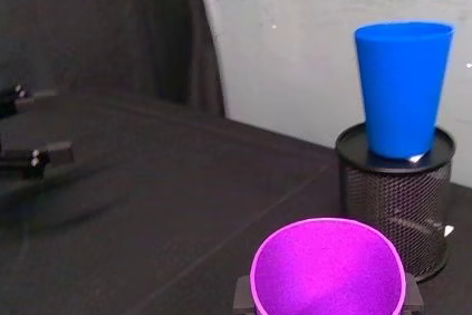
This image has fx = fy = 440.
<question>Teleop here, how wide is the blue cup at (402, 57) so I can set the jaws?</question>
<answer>0.050 m</answer>
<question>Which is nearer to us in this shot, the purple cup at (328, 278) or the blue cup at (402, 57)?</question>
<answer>the purple cup</answer>
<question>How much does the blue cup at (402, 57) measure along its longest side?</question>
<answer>0.097 m</answer>
